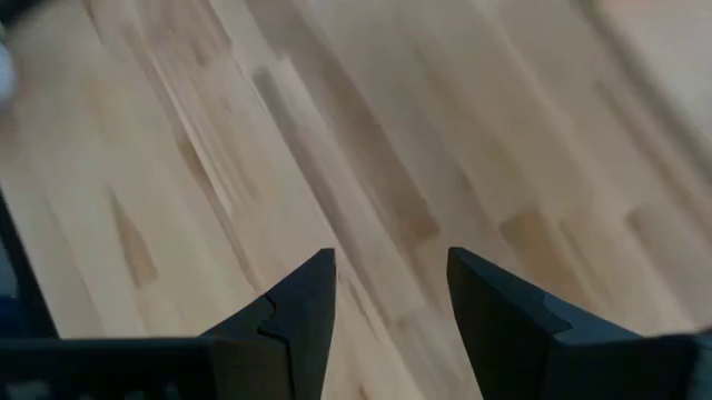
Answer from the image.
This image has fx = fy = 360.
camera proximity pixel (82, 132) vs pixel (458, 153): Pixel (458, 153)
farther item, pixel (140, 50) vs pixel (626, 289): Pixel (140, 50)
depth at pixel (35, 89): 40.5 centimetres
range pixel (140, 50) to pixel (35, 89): 13.6 centimetres
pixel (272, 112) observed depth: 35.9 centimetres
